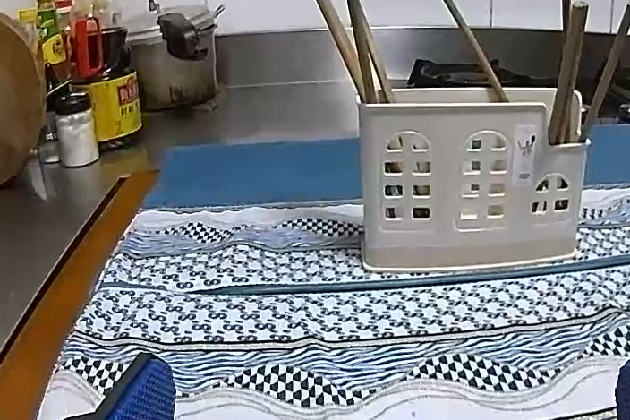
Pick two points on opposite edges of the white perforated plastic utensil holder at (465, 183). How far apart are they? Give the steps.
Actual size ~ 18.9 cm
Edge pixels: (362, 180), (584, 175)
Size in the image = sqrt((584 - 362)**2 + (180 - 175)**2) = 222 px
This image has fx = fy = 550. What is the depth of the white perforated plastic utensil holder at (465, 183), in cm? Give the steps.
Depth = focal length * actual size / size in the image = 550 * 18.9 / 222 = 46.8 cm
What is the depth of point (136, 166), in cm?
74.8
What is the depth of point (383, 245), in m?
0.461
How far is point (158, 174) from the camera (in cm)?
70.8
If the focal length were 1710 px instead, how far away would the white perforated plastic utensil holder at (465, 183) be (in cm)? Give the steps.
Depth = focal length * actual size / size in the image = 1710 * 18.9 / 222 = 145.6 cm
